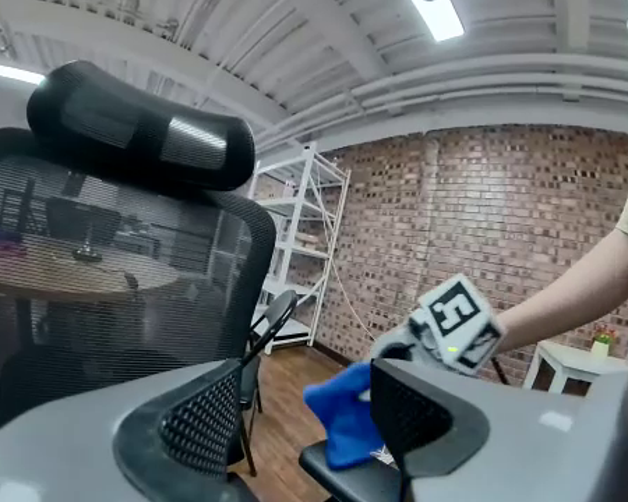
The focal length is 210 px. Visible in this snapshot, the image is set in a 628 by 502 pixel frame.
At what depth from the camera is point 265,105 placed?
257.8cm

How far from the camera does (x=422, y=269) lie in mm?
1625

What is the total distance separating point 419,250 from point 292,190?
138.8cm

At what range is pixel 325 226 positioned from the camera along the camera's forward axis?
2344 millimetres

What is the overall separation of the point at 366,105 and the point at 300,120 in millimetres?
981

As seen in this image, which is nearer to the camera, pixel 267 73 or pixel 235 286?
pixel 235 286

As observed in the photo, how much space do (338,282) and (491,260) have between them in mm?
1394

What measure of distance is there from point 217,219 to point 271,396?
4.418ft

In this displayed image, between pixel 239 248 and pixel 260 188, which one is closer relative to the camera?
pixel 239 248

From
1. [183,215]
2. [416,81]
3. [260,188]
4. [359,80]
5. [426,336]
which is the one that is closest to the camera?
[426,336]

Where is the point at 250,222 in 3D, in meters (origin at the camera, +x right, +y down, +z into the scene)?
(-0.111, -0.051, 0.360)

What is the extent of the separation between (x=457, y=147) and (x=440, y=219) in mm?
692

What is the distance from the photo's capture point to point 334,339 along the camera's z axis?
2047 millimetres

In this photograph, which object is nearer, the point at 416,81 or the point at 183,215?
the point at 183,215

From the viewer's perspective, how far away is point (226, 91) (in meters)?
2.169

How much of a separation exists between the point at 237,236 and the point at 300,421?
4.048ft

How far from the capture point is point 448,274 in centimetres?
147.6

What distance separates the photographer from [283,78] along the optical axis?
87.14 inches

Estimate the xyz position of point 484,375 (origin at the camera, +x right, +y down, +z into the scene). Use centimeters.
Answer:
(123.0, 87.0, 112.0)

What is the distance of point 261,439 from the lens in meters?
0.814

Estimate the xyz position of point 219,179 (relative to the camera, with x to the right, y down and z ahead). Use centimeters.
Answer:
(-14.4, -11.3, 30.1)

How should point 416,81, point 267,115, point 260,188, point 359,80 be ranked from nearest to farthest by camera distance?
point 416,81
point 359,80
point 267,115
point 260,188

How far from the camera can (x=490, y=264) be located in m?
1.277
